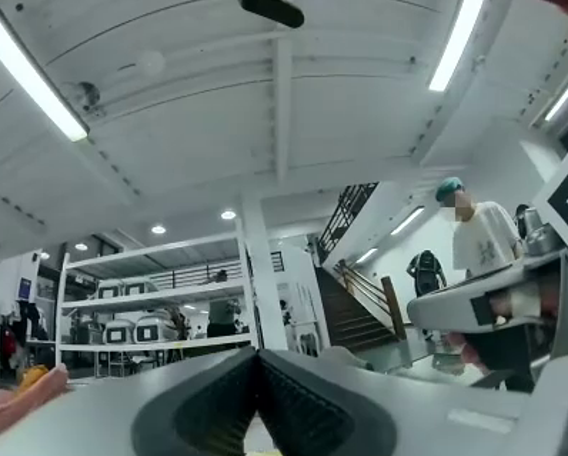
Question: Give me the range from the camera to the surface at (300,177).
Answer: 286.2 centimeters.

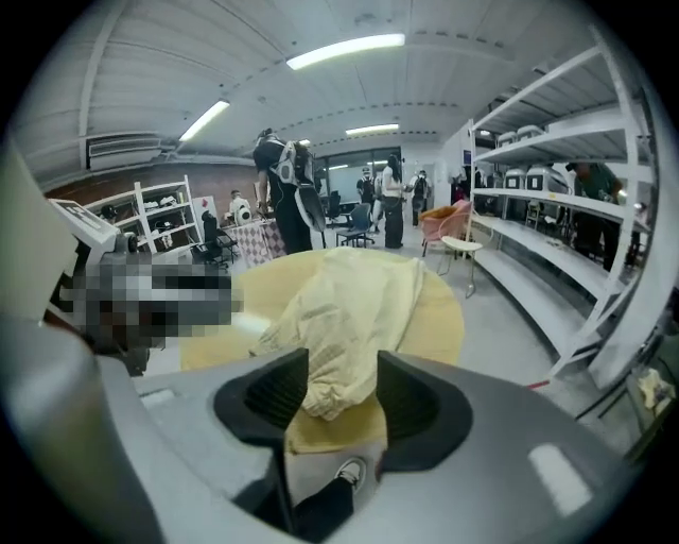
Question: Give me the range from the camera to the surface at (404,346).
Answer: 19.6 centimeters.

